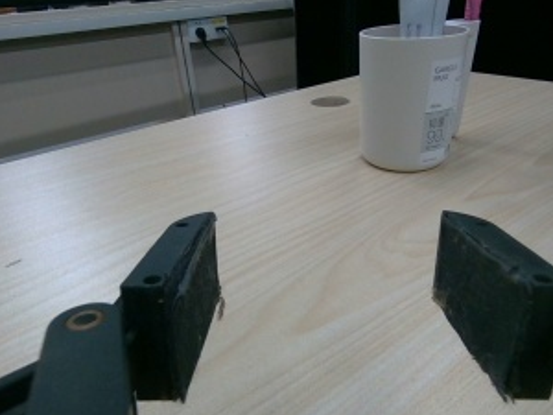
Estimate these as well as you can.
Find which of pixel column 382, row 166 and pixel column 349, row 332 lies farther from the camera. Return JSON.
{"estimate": "pixel column 382, row 166"}

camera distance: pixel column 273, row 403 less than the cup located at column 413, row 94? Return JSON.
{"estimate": true}

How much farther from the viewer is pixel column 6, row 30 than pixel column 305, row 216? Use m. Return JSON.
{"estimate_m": 0.937}

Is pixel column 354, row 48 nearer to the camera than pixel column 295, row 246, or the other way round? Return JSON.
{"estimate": "pixel column 295, row 246"}

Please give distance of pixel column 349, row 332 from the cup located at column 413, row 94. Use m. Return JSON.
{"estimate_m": 0.175}

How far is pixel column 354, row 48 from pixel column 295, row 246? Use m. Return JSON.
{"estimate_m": 1.273}

